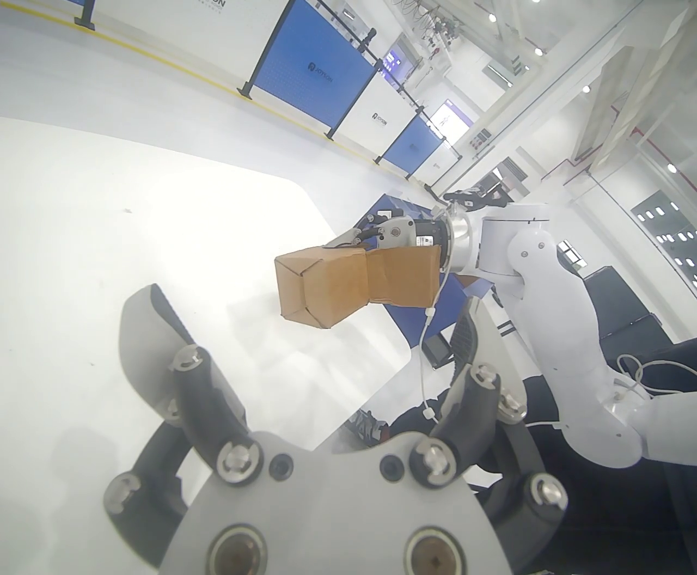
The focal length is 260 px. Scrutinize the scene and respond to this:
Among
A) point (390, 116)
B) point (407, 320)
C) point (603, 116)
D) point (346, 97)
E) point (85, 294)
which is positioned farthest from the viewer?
point (603, 116)

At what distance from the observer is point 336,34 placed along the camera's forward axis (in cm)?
276.4

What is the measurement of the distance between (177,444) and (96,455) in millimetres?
230

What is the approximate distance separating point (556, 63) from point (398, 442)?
7.034m

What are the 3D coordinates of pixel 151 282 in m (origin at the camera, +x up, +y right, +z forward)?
(0.006, -0.244, 0.332)

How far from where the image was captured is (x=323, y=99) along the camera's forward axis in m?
3.350

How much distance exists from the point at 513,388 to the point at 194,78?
339.4 cm

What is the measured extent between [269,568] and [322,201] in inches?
104.09

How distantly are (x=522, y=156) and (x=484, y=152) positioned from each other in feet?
6.059

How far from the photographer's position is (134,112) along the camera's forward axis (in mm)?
1588

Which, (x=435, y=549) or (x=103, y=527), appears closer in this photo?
(x=435, y=549)

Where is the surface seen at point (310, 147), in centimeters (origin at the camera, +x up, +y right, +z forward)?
(171.8, -34.3, 317.9)

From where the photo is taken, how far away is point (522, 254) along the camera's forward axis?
0.954 feet

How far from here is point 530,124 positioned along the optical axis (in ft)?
15.748

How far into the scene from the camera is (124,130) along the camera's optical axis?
1.457m

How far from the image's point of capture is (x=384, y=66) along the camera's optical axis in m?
3.416

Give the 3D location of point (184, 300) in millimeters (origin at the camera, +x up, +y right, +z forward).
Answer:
(-18, -208, 346)

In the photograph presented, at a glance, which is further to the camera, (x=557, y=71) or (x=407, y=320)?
(x=557, y=71)

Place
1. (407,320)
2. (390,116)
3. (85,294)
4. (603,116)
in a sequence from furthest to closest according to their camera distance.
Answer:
(603,116) → (390,116) → (407,320) → (85,294)

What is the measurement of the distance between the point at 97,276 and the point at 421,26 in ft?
23.333

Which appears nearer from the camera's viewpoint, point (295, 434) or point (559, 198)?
point (295, 434)

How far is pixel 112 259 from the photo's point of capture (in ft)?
1.039

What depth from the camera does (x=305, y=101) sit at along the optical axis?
10.712 ft
